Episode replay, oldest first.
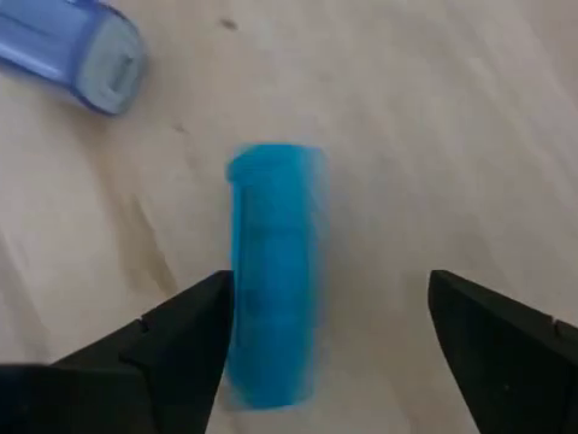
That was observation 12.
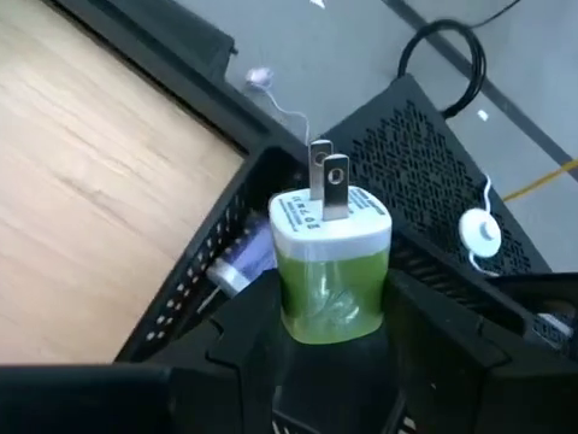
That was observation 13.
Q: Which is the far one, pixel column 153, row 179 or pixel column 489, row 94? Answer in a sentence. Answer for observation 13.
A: Of pixel column 153, row 179 and pixel column 489, row 94, the one farther from the camera is pixel column 489, row 94.
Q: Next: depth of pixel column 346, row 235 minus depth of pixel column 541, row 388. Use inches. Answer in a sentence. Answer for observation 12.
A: Compared with pixel column 541, row 388, pixel column 346, row 235 is farther from the lens by 2.2 in.
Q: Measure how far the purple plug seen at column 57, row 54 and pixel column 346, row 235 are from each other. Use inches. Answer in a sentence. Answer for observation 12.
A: The segment joining the purple plug seen at column 57, row 54 and pixel column 346, row 235 has a length of 3.7 in.
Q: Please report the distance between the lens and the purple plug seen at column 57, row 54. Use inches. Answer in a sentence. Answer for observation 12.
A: The distance between the lens and the purple plug seen at column 57, row 54 is 4.1 in.
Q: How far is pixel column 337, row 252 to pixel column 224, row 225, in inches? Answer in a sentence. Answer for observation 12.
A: The estimated distance from pixel column 224, row 225 to pixel column 337, row 252 is 1.4 in.
